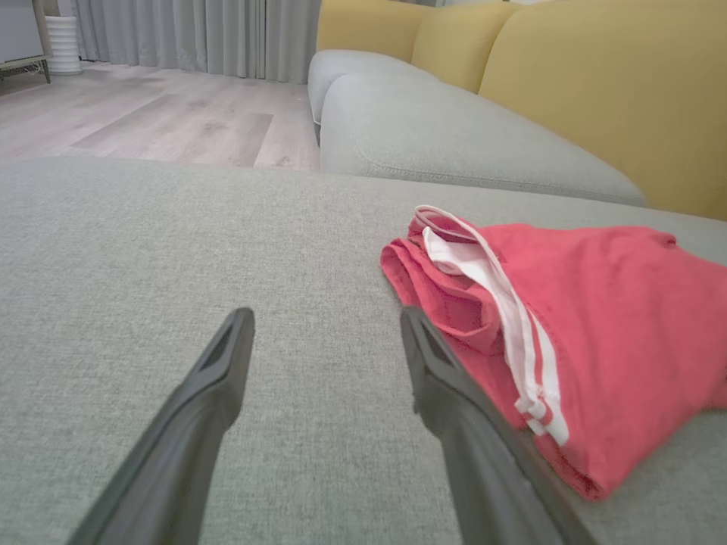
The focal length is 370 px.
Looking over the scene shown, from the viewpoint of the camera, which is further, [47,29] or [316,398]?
[47,29]

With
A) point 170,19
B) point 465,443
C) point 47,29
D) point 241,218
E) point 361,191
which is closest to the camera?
point 465,443

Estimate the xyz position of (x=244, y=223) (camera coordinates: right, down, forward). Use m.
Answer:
(-0.088, -0.037, 0.271)

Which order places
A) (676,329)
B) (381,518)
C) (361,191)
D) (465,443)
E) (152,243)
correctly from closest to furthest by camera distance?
(465,443)
(381,518)
(676,329)
(152,243)
(361,191)

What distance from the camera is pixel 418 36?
2.45m

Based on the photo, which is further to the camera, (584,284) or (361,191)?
(361,191)

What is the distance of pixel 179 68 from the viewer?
3158 millimetres

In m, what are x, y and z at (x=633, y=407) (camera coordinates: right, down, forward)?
(0.113, 0.057, 0.162)

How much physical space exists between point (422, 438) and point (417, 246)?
11.9 cm

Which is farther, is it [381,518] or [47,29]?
[47,29]

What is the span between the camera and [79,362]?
0.15 meters

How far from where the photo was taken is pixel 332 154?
0.86 m

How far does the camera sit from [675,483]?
161 millimetres

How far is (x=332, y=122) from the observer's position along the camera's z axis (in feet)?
3.57

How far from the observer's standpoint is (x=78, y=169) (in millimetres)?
339

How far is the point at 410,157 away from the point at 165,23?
11.428 feet

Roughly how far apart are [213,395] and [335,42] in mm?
2944

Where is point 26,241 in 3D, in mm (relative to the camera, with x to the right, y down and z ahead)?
(-221, -22, 219)

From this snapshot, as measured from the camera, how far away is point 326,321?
19.8 cm

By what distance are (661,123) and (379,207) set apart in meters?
0.75

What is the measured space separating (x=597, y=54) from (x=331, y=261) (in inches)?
41.85

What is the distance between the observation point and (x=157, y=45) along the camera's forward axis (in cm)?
304.8

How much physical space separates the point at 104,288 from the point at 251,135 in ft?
5.90
